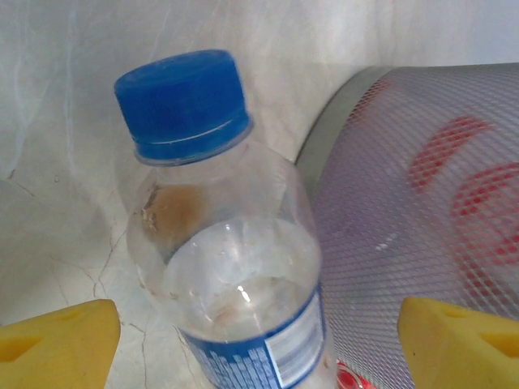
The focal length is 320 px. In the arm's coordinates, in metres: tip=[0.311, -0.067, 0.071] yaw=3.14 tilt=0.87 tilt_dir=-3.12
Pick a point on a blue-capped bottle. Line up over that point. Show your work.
Blue-capped bottle: at (228, 268)
Going straight down, the gripper lands at: (257, 315)
Offset right in the picture ≈ -0.007 m
Offset up in the picture ≈ 0.020 m
Picture right, in the arm's axes = (cos(yaw), sin(yaw)) = (cos(3.14), sin(3.14)) = (-1.000, 0.002)
Picture up, in the arm's axes = (-sin(yaw), cos(yaw)) = (-0.002, -1.000)
Move = offset right × picture right + offset up × picture up = -0.007 × (-1.000, 0.002) + 0.020 × (-0.002, -1.000) = (0.007, -0.020) m
Goal = tip + move = (0.311, -0.067) + (0.007, -0.020) = (0.318, -0.087) m
Distance to move = √(0.007² + (-0.020)²) = 0.021 m
Lined up to begin with (within 0.02 m)? 0.021 ≥ 0.02, so no
